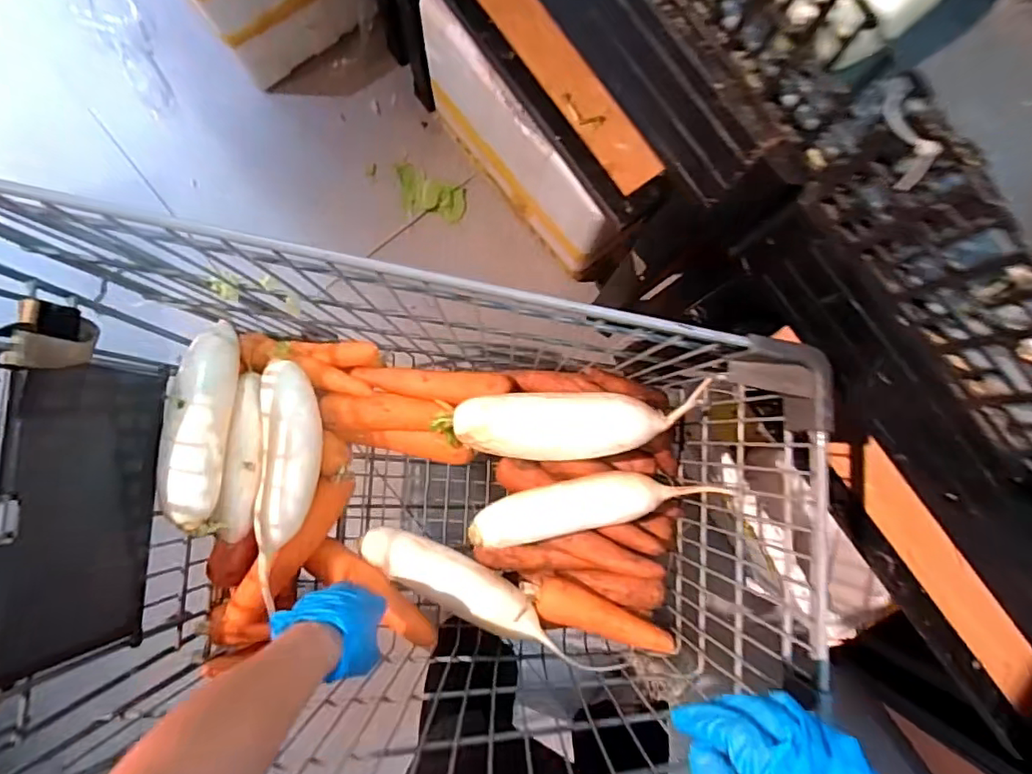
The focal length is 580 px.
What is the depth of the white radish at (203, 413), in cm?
62.1
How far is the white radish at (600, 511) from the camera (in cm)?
63.9
